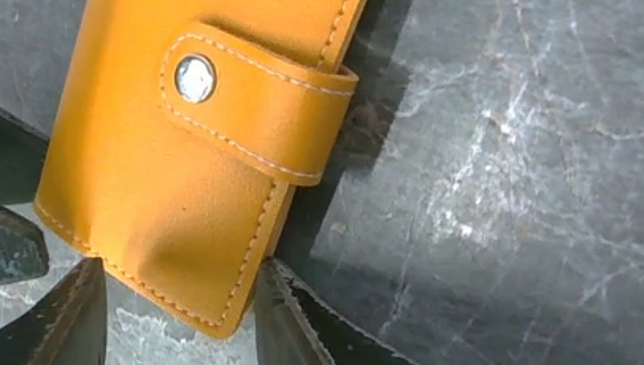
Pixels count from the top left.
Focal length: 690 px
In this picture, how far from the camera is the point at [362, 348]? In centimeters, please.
Around 9.6 cm.

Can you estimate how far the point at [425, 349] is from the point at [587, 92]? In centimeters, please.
I'd say 5.3 cm.

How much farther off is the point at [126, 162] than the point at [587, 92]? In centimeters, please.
The point at [126, 162] is 3.4 cm farther back.

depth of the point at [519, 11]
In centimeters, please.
Depth: 12.3 cm.

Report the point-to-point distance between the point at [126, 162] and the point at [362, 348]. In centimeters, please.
Best guess: 8.0 cm.

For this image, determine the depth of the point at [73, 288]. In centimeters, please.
Approximately 11.5 cm.

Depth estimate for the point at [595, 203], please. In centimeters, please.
Looks like 11.8 cm.

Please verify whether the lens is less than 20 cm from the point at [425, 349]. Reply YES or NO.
YES

